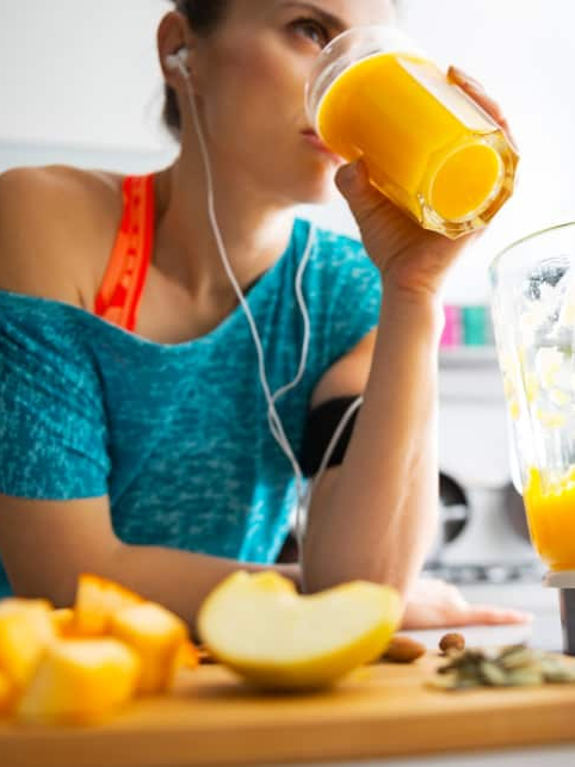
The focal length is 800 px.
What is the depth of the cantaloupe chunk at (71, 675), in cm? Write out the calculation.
Edge pixels: (30, 681), (139, 681)
Physical span ≈ 3.3 cm
Span in the image = 139 - 30 = 109 px
Depth = focal length * physical span / span in the image = 800 * 3.3 / 109 = 24.2 cm
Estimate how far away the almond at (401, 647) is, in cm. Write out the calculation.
Edge pixels: (383, 653), (426, 653)
Physical span ≈ 2.2 cm
Span in the image = 426 - 383 = 43 px
Depth = focal length * physical span / span in the image = 800 * 2.2 / 43 = 40.9 cm
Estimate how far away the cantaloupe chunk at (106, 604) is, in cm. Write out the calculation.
Edge pixels: (75, 600), (142, 600)
Physical span ≈ 2.7 cm
Span in the image = 142 - 75 = 67 px
Depth = focal length * physical span / span in the image = 800 * 2.7 / 67 = 32.2 cm
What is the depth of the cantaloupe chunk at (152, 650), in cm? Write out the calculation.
Edge pixels: (125, 606), (166, 690)
Physical span ≈ 3.5 cm
Span in the image = sqrt((166 - 125)^2 + (690 - 606)^2) = 93 px
Depth = focal length * physical span / span in the image = 800 * 3.5 / 93 = 30.1 cm
